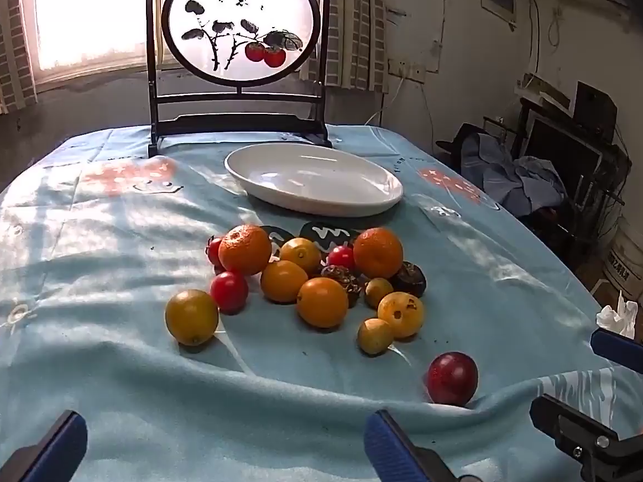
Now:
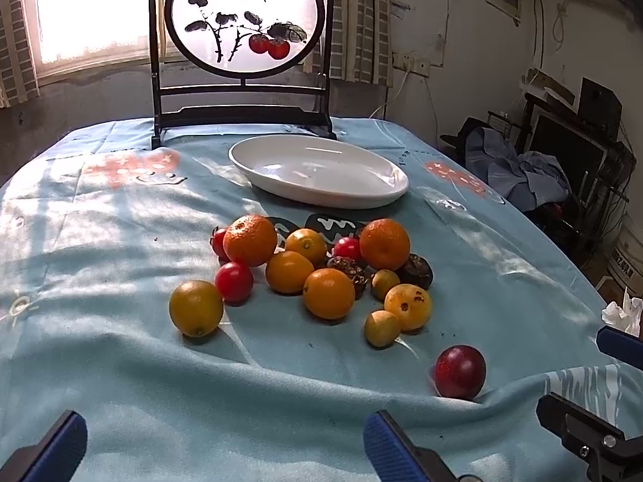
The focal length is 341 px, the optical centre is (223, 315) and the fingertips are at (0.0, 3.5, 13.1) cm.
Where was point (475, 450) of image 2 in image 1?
[467, 455]
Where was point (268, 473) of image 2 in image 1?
[262, 479]
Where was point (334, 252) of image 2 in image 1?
[328, 261]
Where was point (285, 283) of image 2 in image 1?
[280, 292]
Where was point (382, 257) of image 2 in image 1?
[375, 265]
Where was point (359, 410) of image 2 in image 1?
[352, 417]
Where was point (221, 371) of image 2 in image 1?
[216, 379]
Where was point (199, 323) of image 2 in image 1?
[194, 332]
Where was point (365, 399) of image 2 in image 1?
[357, 406]
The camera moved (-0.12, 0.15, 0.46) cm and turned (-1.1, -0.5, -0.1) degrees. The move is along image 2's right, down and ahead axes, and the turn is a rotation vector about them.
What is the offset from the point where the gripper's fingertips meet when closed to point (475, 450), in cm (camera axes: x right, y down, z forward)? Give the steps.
In image 1: (467, 455)
Lens distortion: too large to triangulate
Depth: about 15.6 cm
Right of the camera: about 15.7 cm
Down from the camera: about 8.5 cm
Offset = (right, down, depth) - fingertips = (15.7, 8.5, 15.6) - (0.0, 3.5, 13.1) = (15.7, 5.0, 2.5) cm
Between the fingers? no
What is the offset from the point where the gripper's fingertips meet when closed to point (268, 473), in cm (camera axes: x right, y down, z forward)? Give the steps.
In image 1: (262, 479)
Lens distortion: too large to triangulate
Depth: about 16.1 cm
Right of the camera: about 2.3 cm
Down from the camera: about 8.2 cm
Offset = (right, down, depth) - fingertips = (2.3, 8.2, 16.1) - (0.0, 3.5, 13.1) = (2.3, 4.7, 3.0) cm
Between the fingers? no
